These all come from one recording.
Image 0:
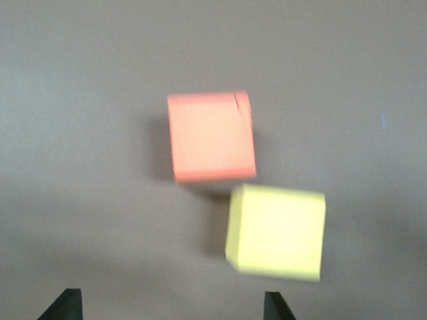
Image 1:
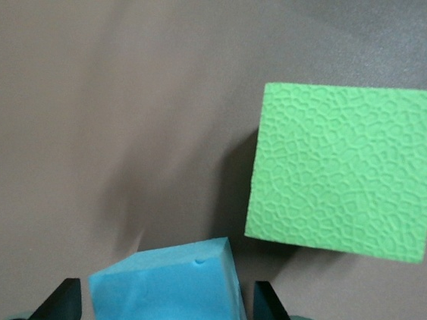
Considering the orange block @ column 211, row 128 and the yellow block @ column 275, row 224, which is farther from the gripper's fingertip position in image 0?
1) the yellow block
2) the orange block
2
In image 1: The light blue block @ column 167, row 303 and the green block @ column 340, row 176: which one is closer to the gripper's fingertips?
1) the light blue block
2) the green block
1
